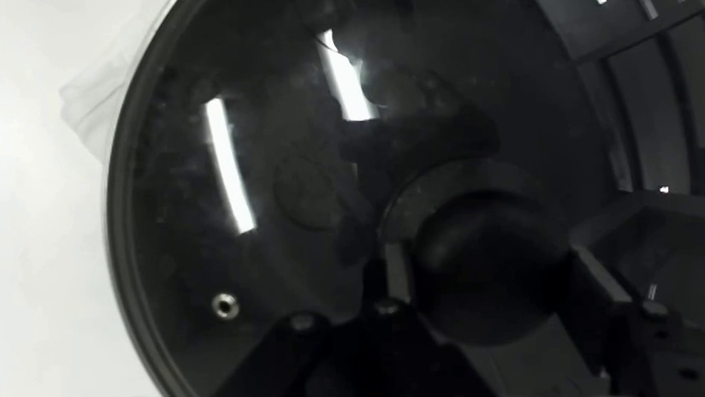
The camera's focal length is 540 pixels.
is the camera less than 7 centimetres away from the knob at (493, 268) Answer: no
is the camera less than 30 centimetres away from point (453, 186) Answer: yes
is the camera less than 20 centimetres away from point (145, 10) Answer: no
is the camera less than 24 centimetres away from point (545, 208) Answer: yes
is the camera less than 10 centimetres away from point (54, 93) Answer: no
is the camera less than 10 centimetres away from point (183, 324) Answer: no
